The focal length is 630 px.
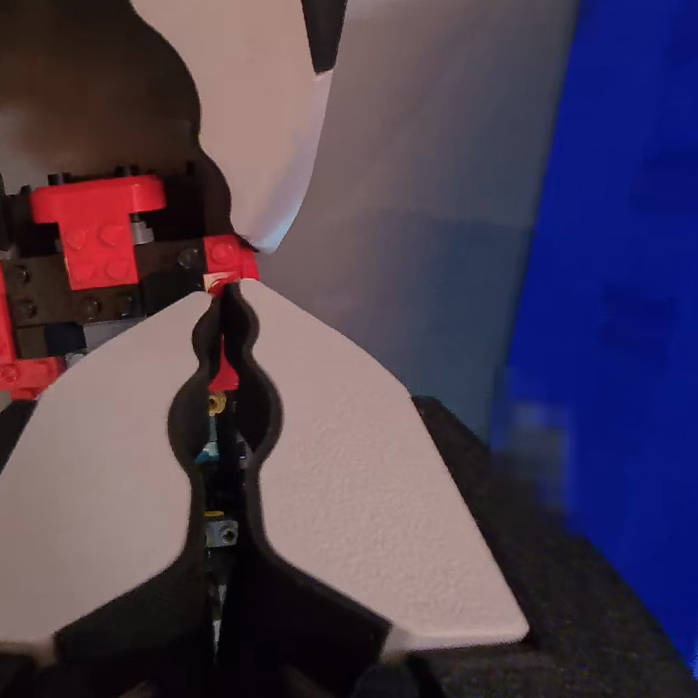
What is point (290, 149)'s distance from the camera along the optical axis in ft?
0.388

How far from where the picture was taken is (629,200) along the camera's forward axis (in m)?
0.128

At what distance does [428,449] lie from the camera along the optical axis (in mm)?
90

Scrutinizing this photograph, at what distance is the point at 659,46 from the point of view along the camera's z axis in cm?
12.4

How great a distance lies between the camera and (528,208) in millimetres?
178

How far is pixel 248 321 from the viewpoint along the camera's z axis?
4.46 inches

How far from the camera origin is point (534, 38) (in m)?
0.166

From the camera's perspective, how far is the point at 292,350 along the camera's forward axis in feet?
0.346

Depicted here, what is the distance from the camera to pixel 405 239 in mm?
174
